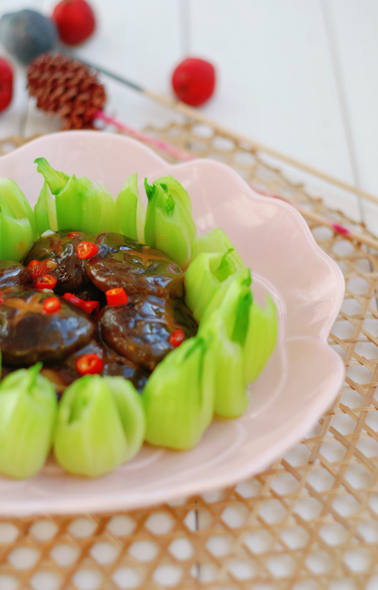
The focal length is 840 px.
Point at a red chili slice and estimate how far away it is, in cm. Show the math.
Pixel: (82, 303)
Edges: (63, 295), (99, 309)
Apparent size = sqrt((99 - 63)^2 + (309 - 295)^2) = 39 px
Actual size ≈ 1.6 cm
Distance from the camera = focal length * actual size / apparent size = 840 * 1.6 / 39 = 34.5 cm
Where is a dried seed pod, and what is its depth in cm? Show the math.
Pixel: (66, 89)
Edges: (33, 61), (94, 114)
Apparent size = sqrt((94 - 33)^2 + (114 - 61)^2) = 81 px
Actual size ≈ 4.5 cm
Distance from the camera = focal length * actual size / apparent size = 840 * 4.5 / 81 = 46.7 cm
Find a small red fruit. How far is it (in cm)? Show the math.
Pixel: (193, 81)
Edges: (191, 105), (196, 57)
Apparent size = sqrt((196 - 191)^2 + (105 - 57)^2) = 48 px
Actual size ≈ 2.9 cm
Distance from the camera = focal length * actual size / apparent size = 840 * 2.9 / 48 = 50.8 cm
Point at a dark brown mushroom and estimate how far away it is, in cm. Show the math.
Pixel: (133, 267)
Edges: (85, 260), (182, 283)
Apparent size = sqrt((182 - 85)^2 + (283 - 260)^2) = 100 px
Actual size ≈ 4.1 cm
Distance from the camera = focal length * actual size / apparent size = 840 * 4.1 / 100 = 34.4 cm
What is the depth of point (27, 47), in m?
0.500
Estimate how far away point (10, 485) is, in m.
0.312
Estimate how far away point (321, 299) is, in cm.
35.8
